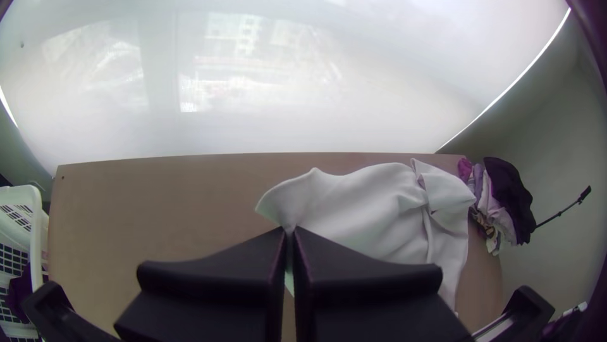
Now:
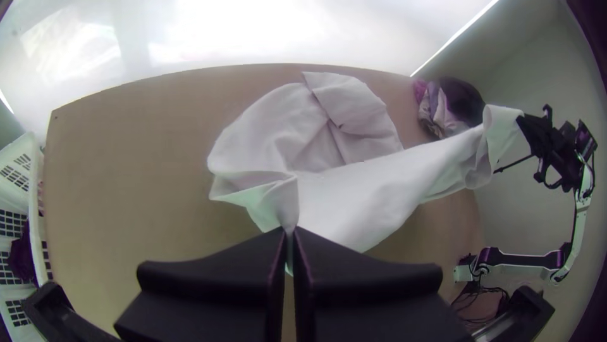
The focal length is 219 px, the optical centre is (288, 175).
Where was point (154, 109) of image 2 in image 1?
[195, 207]
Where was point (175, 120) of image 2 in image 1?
[224, 228]
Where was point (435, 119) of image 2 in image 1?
[480, 206]
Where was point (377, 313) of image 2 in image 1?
on the gripper
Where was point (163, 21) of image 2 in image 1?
[202, 70]
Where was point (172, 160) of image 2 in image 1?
hidden
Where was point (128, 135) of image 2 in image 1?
[161, 239]
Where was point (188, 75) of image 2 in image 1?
[238, 162]
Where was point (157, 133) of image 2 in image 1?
[201, 244]
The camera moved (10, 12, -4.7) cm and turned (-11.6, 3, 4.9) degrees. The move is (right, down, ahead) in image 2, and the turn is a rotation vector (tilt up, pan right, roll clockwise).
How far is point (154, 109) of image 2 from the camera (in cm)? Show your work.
In image 1: (195, 207)
Lens distortion: too large to triangulate
Estimated depth: about 33.4 cm
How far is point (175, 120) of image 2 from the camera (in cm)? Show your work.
In image 1: (224, 228)
Lens distortion: too large to triangulate
Estimated depth: about 34.3 cm
